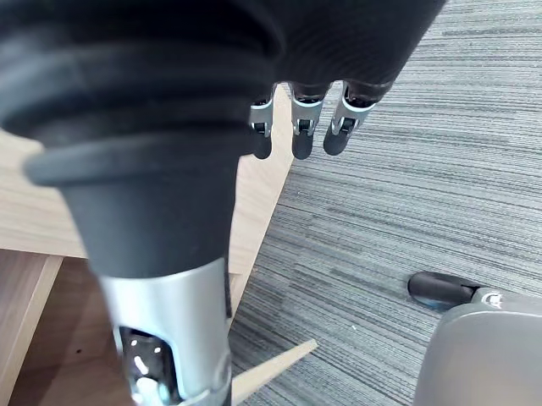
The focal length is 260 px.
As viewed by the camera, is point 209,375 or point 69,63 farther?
point 209,375

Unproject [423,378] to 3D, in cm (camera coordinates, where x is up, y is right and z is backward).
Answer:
(-12.8, 12.4, -19.6)

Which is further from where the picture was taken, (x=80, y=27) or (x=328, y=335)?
(x=328, y=335)

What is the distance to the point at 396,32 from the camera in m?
0.063

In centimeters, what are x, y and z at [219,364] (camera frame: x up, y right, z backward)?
(-3.9, -1.1, -6.6)

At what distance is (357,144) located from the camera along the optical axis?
654 millimetres

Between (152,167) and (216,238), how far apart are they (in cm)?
2.2

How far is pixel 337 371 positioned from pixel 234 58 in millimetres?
649

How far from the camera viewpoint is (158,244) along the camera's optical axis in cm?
5.2

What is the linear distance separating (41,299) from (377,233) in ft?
1.979

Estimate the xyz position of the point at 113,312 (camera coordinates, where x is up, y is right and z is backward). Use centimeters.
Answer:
(-2.4, -3.6, -6.1)

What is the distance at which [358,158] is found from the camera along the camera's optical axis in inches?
25.40

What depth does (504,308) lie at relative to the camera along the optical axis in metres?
0.172

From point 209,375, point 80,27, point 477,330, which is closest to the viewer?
point 80,27

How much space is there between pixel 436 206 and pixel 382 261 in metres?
0.162

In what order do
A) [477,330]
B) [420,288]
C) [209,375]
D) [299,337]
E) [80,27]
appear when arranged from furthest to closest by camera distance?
1. [299,337]
2. [420,288]
3. [477,330]
4. [209,375]
5. [80,27]

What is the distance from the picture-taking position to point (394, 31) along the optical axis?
0.205 ft

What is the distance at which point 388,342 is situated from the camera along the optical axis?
523 mm

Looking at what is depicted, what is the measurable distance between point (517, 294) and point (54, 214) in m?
0.730

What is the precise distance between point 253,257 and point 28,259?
481 millimetres

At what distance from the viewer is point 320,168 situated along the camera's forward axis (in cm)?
69.0

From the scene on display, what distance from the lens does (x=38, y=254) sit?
311 mm

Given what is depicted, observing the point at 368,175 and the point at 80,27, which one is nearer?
the point at 80,27
